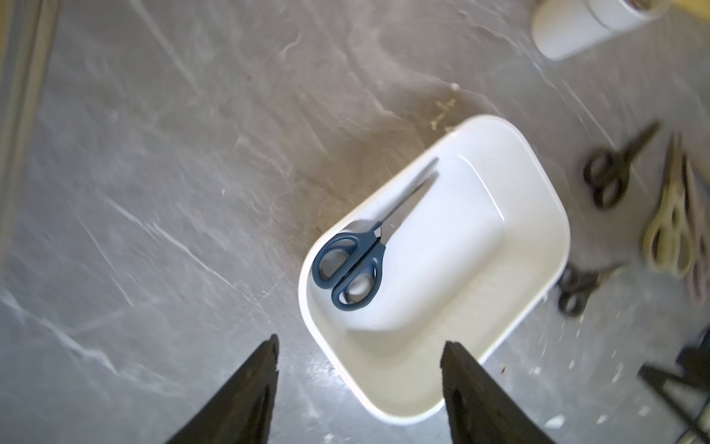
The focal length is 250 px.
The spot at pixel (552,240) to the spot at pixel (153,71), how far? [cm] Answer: 38.8 centimetres
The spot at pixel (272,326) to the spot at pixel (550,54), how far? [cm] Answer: 43.9 centimetres
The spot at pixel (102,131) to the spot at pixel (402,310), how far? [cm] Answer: 31.0 centimetres
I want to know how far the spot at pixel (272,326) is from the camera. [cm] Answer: 23.3 centimetres
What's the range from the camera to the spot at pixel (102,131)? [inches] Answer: 8.1 inches
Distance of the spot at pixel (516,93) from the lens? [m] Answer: 0.302 metres
